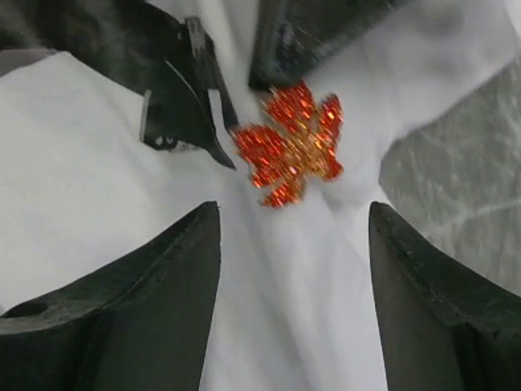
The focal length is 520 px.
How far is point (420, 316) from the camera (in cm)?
7.5
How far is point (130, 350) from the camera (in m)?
0.077
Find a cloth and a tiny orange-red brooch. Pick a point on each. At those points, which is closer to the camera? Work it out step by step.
Cloth: pixel (52, 190), depth ≈ 20.2 cm
Tiny orange-red brooch: pixel (288, 151), depth ≈ 17.0 cm
Depths: 17.0 < 20.2
Closer: tiny orange-red brooch
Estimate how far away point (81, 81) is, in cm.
20.9
